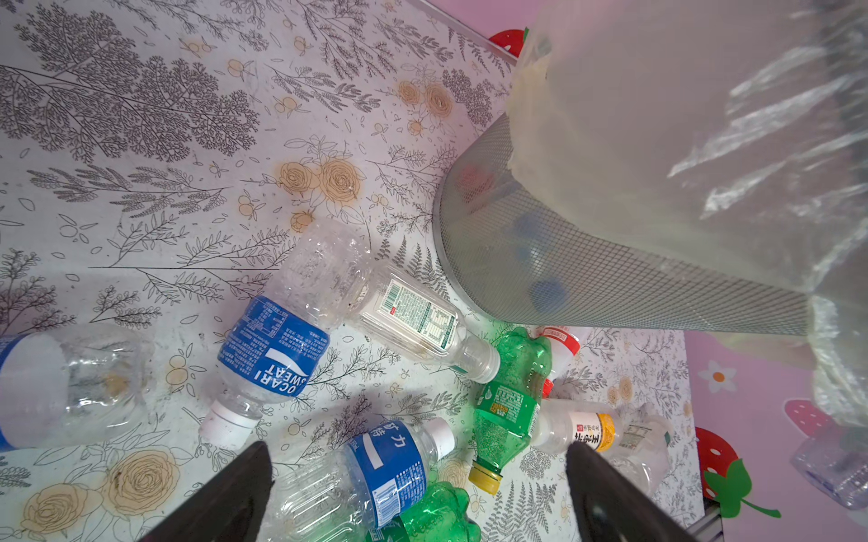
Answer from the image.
Would a robot that picked up the blue-labelled bottle located at (x=275, y=345) and carried it to the yellow cap located at (x=483, y=478) need to move it farther from the camera or closer to the camera?

farther

Someone wants to drag the yellow cap located at (x=483, y=478) to the blue-labelled bottle located at (x=275, y=345). Do they drag it right or left in the picture?

left

What camera-frame translation would place the yellow cap located at (x=483, y=478) exactly where the green bottle located at (x=507, y=403) is (left/right, up/down, forward/back)? I need it in mm. Positive means right and down and forward.

(26, -66, 10)

Starting at the blue-labelled bottle located at (x=275, y=345) in the picture, would you move down or up to reach the yellow cap located at (x=483, y=478)?

down

